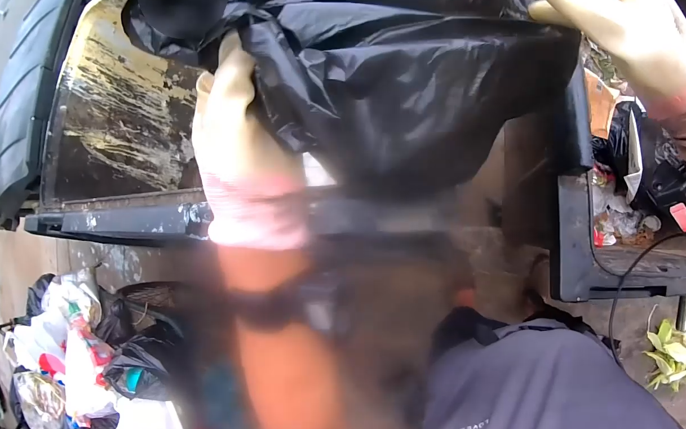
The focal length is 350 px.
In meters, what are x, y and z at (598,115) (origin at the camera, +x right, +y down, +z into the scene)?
(0.780, -0.326, 0.836)

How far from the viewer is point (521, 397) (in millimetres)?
261

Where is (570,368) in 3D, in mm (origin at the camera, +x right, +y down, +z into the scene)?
(224, 160, 271)

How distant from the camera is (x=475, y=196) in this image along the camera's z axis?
1290 mm

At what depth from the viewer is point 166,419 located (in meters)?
0.668

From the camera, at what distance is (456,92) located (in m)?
0.191

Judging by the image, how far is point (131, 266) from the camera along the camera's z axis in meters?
1.973

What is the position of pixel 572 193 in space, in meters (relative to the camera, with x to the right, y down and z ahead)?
(0.293, -0.029, 0.376)

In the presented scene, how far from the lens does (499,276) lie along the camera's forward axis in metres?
1.208

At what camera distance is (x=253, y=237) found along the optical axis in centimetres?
20.8

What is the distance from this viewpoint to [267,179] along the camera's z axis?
209mm

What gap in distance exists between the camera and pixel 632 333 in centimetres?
101.0
